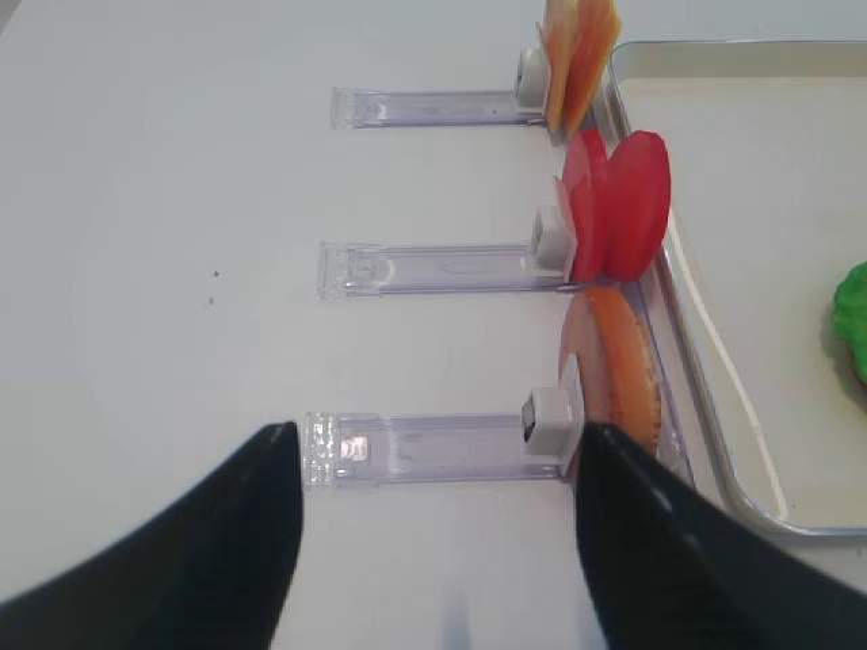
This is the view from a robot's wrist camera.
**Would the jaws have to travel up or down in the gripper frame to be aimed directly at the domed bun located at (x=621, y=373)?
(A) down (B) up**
(A) down

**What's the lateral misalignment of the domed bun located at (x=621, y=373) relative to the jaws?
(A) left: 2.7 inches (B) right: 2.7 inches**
(B) right: 2.7 inches

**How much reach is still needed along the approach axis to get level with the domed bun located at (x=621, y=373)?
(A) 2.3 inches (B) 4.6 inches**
(B) 4.6 inches

